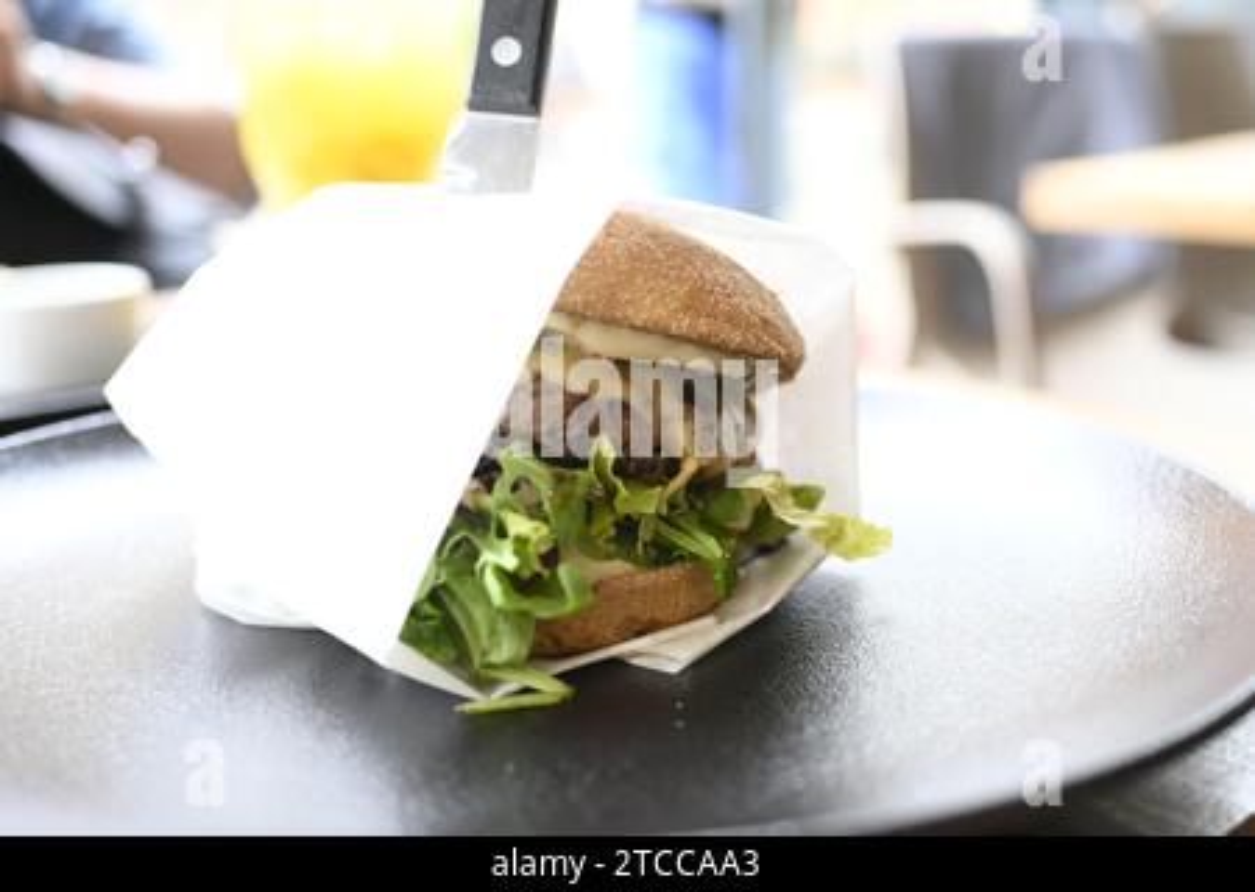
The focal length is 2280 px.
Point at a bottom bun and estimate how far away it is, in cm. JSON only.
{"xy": [631, 609], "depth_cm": 53.0}
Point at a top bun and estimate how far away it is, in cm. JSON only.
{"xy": [679, 294], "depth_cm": 53.1}
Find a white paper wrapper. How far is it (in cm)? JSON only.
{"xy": [414, 394], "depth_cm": 50.2}
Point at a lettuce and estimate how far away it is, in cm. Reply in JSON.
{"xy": [598, 525], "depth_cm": 53.6}
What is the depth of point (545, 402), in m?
0.546
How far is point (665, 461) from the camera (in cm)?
56.3
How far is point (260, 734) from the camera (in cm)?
47.7
